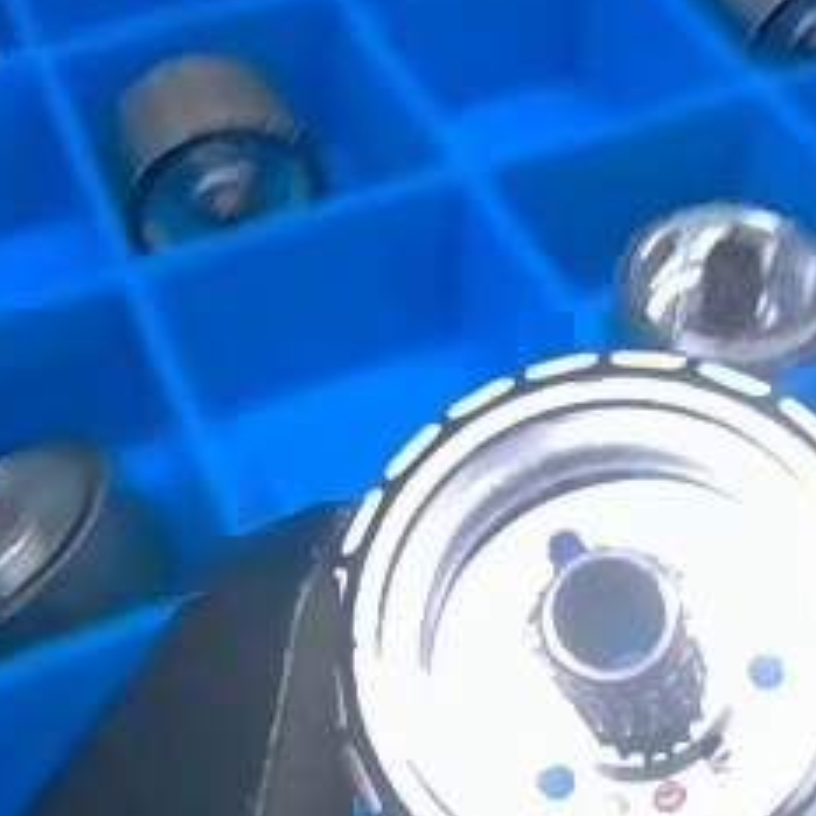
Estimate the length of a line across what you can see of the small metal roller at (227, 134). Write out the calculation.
Real size ~ 2.7 cm
Opposite edges: (127, 168), (290, 114)
Size in the image = sqrt((290 - 127)**2 + (168 - 114)**2) = 172 px
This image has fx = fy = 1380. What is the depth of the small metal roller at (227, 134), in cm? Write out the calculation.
Depth = focal length * real size / size in the image = 1380 * 2.7 / 172 = 21.7 cm
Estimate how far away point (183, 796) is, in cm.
7.1
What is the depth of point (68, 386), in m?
0.196
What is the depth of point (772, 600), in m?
0.095
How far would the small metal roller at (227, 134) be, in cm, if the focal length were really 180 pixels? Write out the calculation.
Depth = focal length * real size / size in the image = 180 * 2.7 / 172 = 2.8 cm
